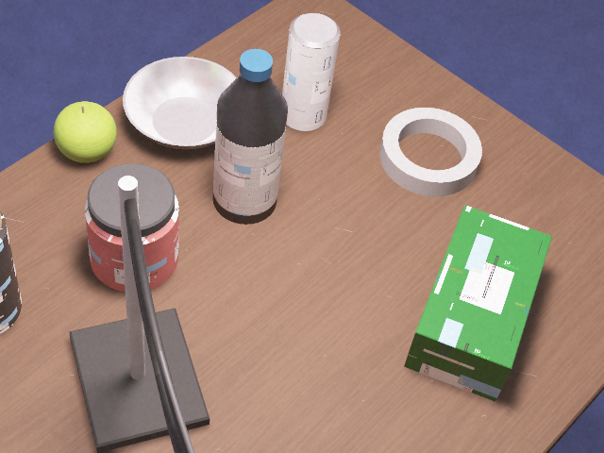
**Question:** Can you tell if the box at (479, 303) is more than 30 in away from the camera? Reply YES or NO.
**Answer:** YES.

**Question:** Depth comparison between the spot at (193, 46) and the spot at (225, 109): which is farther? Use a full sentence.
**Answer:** Between the spot at (193, 46) and the spot at (225, 109), the greater distance from the camera belongs to the spot at (193, 46).

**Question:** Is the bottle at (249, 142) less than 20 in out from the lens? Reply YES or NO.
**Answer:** NO.

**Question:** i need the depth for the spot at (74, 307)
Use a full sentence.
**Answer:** Along the camera's viewing axis, the spot at (74, 307) is 40.6 in out.

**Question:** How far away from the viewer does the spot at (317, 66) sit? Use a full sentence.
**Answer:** In camera coordinates, the spot at (317, 66) has a depth of 43.9 in.

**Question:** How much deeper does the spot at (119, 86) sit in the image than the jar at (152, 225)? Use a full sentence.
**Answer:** The offset in depth of the spot at (119, 86) relative to the jar at (152, 225) is 60.0 in.

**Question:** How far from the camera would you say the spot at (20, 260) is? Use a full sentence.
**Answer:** The spot at (20, 260) has a depth from the camera of 41.6 in.

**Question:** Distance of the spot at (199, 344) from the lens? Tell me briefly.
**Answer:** The camera depth at the spot at (199, 344) is 40.1 in.

